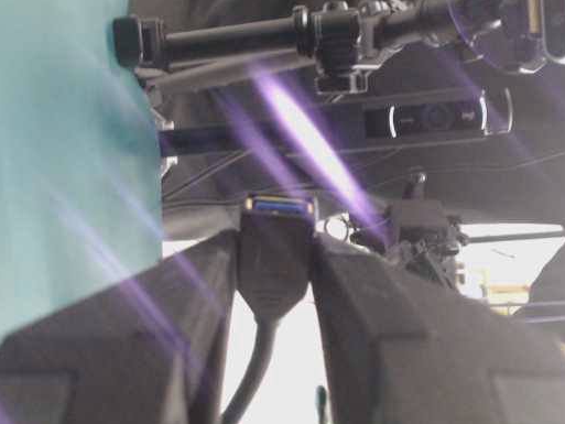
### please estimate depth for the point at column 305, row 242
Options: 17.5 inches | 6.2 inches | 10.4 inches
6.2 inches

### Out of the point at column 147, row 173 and the point at column 96, row 237, which one is the farther away?
Options: the point at column 147, row 173 | the point at column 96, row 237
the point at column 147, row 173

### I'd like the distance from the camera to the point at column 93, row 142.
Options: 18.2 inches | 5.7 inches | 10.2 inches
18.2 inches

### In terms of distance from the camera, does the point at column 181, row 41 exceed the point at column 28, row 189?
Options: No | Yes
Yes

### Give me the depth of the point at column 470, row 50.
Options: 6.3 inches | 11.3 inches | 20.3 inches
20.3 inches

